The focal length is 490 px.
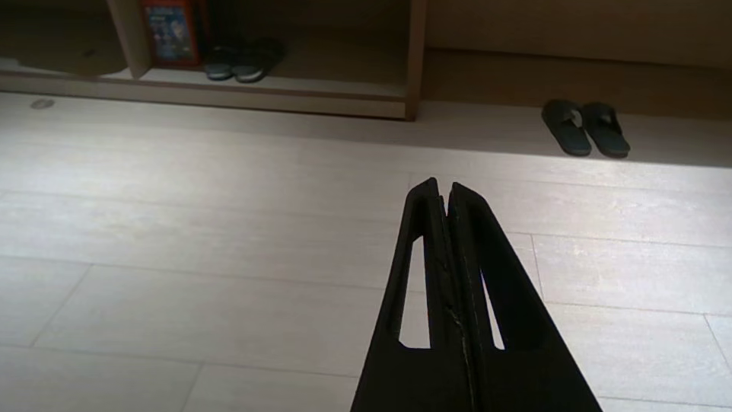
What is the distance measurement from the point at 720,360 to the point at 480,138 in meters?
0.781

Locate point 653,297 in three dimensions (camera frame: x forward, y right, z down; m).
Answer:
(0.928, 0.573, 0.182)

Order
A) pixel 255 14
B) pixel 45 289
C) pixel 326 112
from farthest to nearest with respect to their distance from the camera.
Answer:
pixel 255 14
pixel 326 112
pixel 45 289

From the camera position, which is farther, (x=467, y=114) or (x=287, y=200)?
(x=467, y=114)

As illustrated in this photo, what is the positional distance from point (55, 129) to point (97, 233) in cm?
49.4

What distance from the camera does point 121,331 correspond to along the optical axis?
0.896 m

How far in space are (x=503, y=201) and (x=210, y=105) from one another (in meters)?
0.899

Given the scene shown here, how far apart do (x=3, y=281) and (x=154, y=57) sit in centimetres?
80.5

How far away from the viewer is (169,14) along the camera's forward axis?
145.5 cm

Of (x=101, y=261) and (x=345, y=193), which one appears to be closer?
(x=101, y=261)

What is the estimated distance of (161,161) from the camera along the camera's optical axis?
1.293m

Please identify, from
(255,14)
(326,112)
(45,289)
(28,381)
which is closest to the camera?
(28,381)

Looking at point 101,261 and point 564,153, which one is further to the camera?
point 564,153

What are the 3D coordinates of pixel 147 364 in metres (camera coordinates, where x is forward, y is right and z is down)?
(0.847, -0.363, 0.265)

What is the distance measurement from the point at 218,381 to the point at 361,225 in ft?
1.452

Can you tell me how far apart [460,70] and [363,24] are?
0.393 metres

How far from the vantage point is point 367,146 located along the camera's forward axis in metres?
1.338

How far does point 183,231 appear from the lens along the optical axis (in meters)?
1.093

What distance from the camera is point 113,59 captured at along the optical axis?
5.168ft

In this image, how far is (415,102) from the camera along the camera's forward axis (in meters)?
1.399

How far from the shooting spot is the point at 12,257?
40.93 inches

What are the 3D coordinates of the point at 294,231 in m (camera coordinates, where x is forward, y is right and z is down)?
(1.089, -0.154, 0.056)

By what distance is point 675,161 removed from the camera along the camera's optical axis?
1.272m
